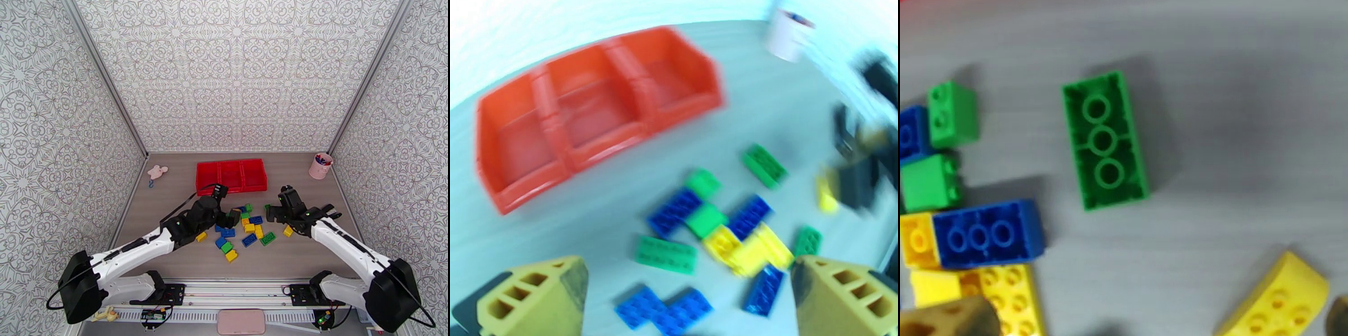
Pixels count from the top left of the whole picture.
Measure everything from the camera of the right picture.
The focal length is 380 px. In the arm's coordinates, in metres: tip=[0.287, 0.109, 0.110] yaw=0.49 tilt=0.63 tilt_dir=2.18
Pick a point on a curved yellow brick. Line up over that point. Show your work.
Curved yellow brick: at (1272, 309)
Going straight down, the gripper lands at: (1190, 261)
Error right in the image ≈ 0.041 m
Error up in the image ≈ -0.023 m
Image right, in the arm's axes = (cos(yaw), sin(yaw)) = (cos(0.49), sin(0.49)) = (0.882, 0.471)
Image up, in the arm's axes = (-sin(yaw), cos(yaw)) = (-0.471, 0.882)
Move = error right · image right + error up · image up = 0.041 · (0.882, 0.471) + (-0.023) · (-0.471, 0.882) = (0.047, -0.001) m
Goal = tip + move = (0.287, 0.109) + (0.047, -0.001) = (0.334, 0.108) m
Length of the move = √(0.047² + (-0.001)²) = 0.047 m
Lined up before the move (within 0.02 m)? 0.047 ≥ 0.02, so no
